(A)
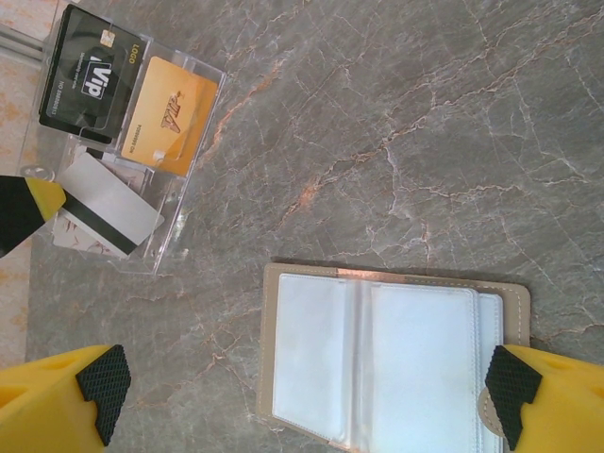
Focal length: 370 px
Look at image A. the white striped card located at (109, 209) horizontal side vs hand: left
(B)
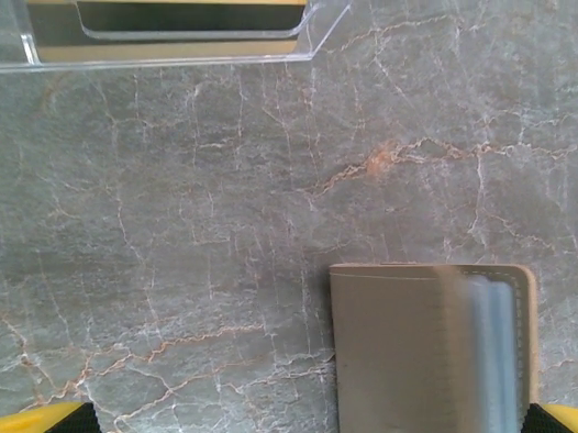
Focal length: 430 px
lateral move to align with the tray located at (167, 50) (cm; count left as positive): 4.9
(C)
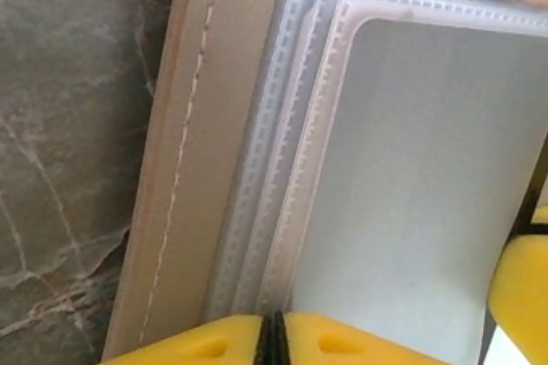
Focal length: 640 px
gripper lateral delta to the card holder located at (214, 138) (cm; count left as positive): 0.7
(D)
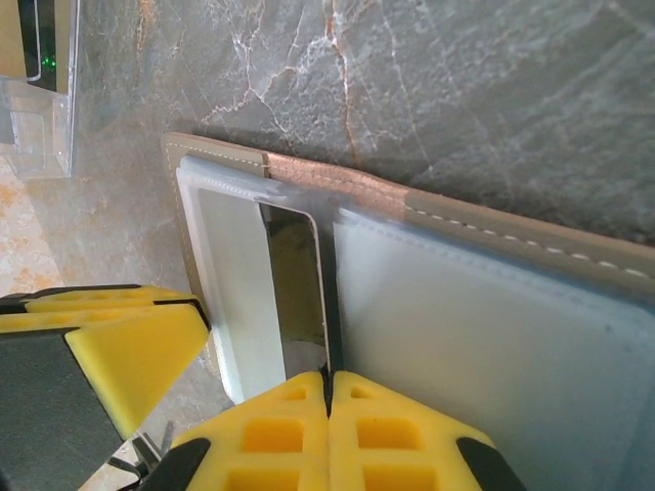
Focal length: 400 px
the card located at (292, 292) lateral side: left
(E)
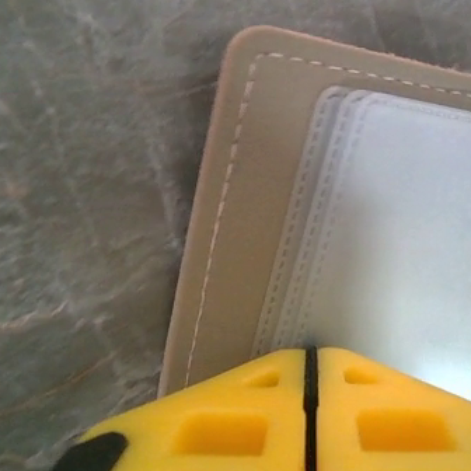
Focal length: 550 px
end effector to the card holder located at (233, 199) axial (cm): 0.6
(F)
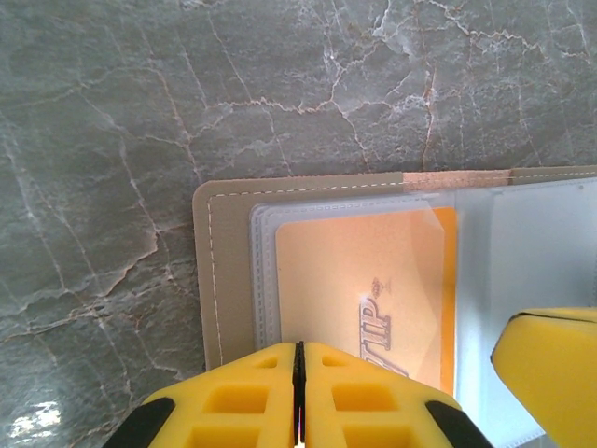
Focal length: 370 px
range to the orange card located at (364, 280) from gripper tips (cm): 2.8
